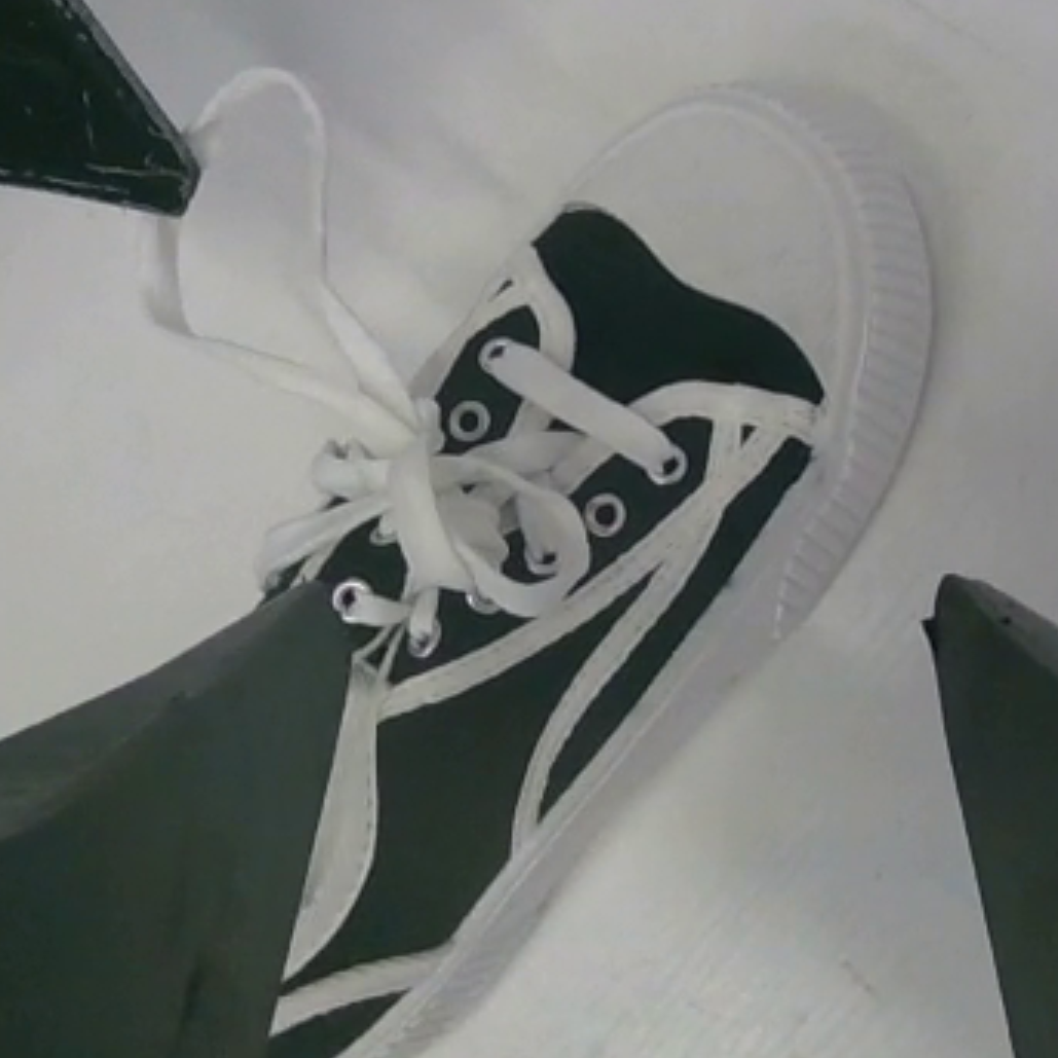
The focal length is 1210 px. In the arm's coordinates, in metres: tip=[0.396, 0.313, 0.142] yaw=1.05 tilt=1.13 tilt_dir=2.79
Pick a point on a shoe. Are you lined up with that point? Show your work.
Shoe: at (624, 482)
Going straight down, the gripper lands at: (836, 664)
Error right in the image ≈ -0.032 m
Error up in the image ≈ 0.034 m
Image right, in the arm's axes = (cos(yaw), sin(yaw)) = (cos(1.05), sin(1.05)) = (0.498, 0.867)
Image up, in the arm's axes = (-sin(yaw), cos(yaw)) = (-0.867, 0.498)
Move = error right × image right + error up × image up = -0.032 × (0.498, 0.867) + 0.034 × (-0.867, 0.498) = (-0.045, -0.011) m
Goal = tip + move = (0.396, 0.313) + (-0.045, -0.011) = (0.351, 0.302) m
Length of the move = √((-0.045)² + (-0.011)²) = 0.046 m
Lined up (within 0.02 m)? 0.046 ≥ 0.02, so no
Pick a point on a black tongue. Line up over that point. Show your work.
Black tongue: at (652, 331)
Going straight down, the gripper lands at: (836, 664)
Error right in the image ≈ -0.028 m
Error up in the image ≈ 0.067 m
Image right, in the arm's axes = (cos(yaw), sin(yaw)) = (cos(1.05), sin(1.05)) = (0.498, 0.867)
Image up, in the arm's axes = (-sin(yaw), cos(yaw)) = (-0.867, 0.498)
Move = error right × image right + error up × image up = -0.028 × (0.498, 0.867) + 0.067 × (-0.867, 0.498) = (-0.072, 0.009) m
Goal = tip + move = (0.396, 0.313) + (-0.072, 0.009) = (0.324, 0.322) m
Length of the move = √((-0.072)² + 0.009²) = 0.073 m
Lined up before moving (within 0.02 m)? 0.073 ≥ 0.02, so no
